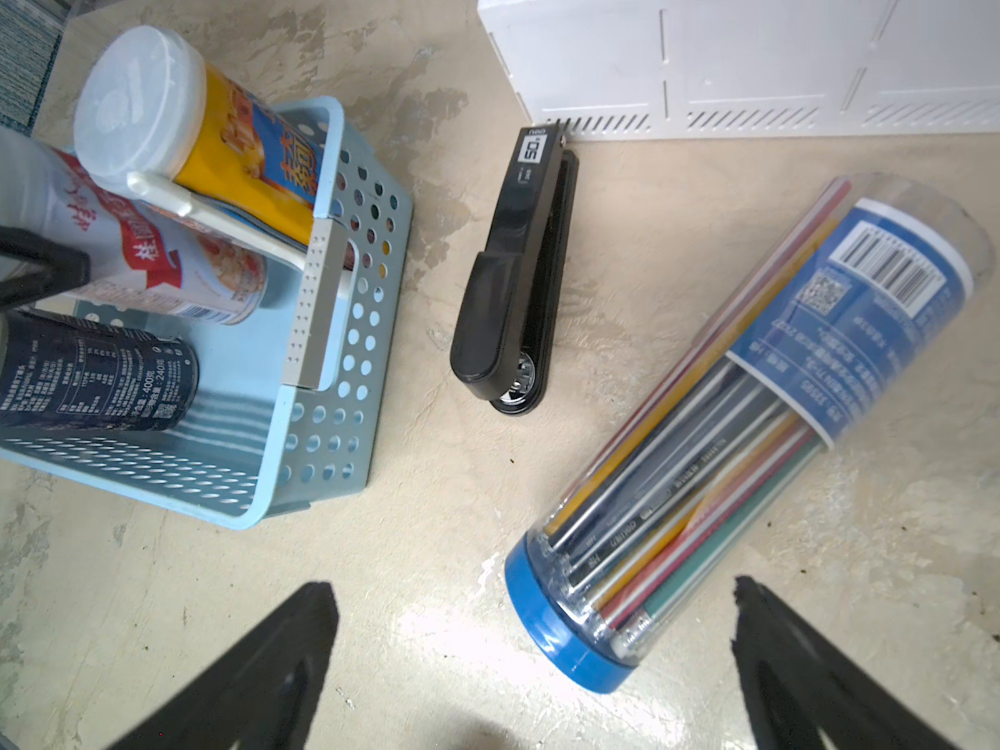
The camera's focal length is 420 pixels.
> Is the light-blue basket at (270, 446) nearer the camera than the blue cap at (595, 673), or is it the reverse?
blue cap
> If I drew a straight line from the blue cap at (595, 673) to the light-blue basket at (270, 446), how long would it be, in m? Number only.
0.170
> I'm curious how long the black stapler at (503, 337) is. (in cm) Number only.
14.7
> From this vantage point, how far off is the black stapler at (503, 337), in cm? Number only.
19.6
